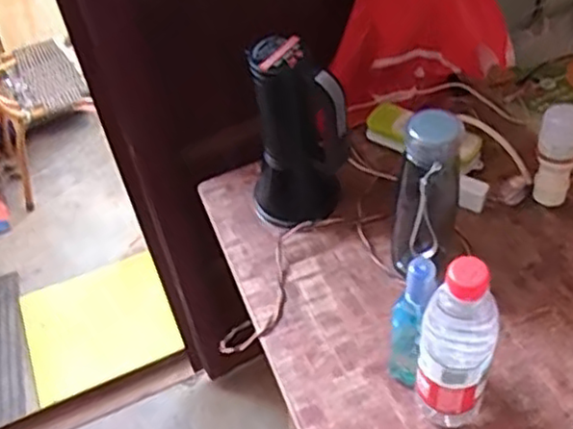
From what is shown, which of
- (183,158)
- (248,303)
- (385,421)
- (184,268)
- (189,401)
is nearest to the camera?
(385,421)

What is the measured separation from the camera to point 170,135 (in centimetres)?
98.0

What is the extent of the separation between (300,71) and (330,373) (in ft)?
1.031

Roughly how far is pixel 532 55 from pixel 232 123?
0.515 m

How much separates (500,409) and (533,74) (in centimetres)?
56.4

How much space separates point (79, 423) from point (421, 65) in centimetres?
99.1

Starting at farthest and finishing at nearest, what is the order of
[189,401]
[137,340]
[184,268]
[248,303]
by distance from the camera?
[137,340] > [189,401] > [184,268] > [248,303]

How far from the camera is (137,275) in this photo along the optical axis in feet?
5.681

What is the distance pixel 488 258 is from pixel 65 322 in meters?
1.242

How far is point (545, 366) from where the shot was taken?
698 mm

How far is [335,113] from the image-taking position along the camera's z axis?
711 millimetres

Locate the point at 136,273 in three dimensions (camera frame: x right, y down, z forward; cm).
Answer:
(-37.4, 14.8, 172.8)

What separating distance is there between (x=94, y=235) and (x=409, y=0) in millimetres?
1106

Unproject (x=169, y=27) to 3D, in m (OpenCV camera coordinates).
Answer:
(-0.145, -0.234, 0.864)

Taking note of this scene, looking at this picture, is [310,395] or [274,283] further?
[274,283]

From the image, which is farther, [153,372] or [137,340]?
[137,340]

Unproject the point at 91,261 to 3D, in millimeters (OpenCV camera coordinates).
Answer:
(-476, 114, 1692)

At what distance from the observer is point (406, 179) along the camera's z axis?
698 millimetres

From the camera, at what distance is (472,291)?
50.9cm

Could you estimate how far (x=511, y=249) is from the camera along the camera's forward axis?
0.789 meters

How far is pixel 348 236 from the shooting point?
2.694 ft

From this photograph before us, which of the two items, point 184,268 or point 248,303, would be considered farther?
point 184,268

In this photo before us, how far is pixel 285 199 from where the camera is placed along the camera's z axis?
865 millimetres
